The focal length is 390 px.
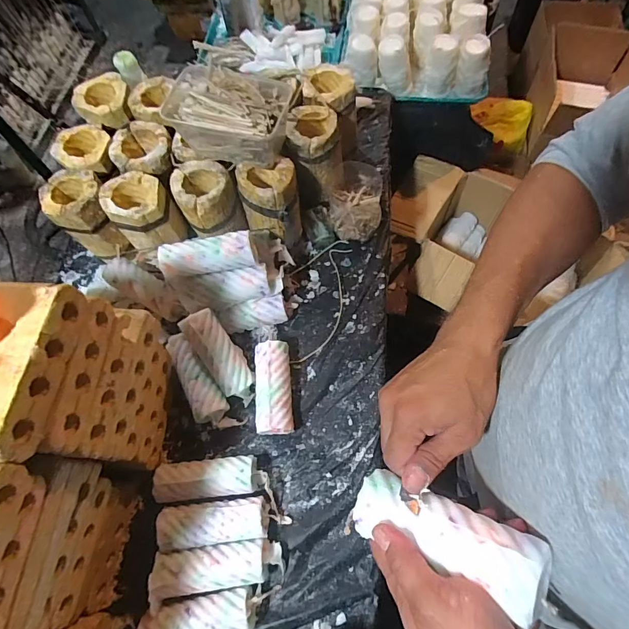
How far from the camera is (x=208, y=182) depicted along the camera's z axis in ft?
2.14

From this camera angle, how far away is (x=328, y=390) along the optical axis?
2.035ft

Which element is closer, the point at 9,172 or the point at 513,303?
the point at 513,303

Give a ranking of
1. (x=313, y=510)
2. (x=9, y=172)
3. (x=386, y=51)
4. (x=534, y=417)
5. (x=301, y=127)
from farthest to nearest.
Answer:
(x=9, y=172)
(x=386, y=51)
(x=301, y=127)
(x=313, y=510)
(x=534, y=417)

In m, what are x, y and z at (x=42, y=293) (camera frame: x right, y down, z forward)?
(-0.248, -0.017, 0.386)

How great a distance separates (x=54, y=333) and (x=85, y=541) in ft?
0.93

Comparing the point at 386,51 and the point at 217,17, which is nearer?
the point at 386,51

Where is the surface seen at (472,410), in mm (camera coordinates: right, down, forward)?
(120, 74, 282)

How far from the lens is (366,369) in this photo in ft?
2.07

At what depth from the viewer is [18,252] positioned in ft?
5.58

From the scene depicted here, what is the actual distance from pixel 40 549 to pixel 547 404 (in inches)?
18.72

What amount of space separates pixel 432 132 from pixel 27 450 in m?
0.95

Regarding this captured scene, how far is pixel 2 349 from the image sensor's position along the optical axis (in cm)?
36.5

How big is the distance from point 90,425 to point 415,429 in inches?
13.50

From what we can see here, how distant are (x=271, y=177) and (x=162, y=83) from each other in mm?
270

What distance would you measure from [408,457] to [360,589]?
1.101 feet

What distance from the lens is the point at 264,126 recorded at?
577mm

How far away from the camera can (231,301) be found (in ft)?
2.06

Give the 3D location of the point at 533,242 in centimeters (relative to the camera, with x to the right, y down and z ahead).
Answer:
(19.8, -6.4, 34.0)

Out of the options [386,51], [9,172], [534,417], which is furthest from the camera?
[9,172]

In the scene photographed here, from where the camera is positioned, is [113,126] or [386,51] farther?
[386,51]

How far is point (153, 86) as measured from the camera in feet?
2.36

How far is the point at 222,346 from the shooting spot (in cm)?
60.2
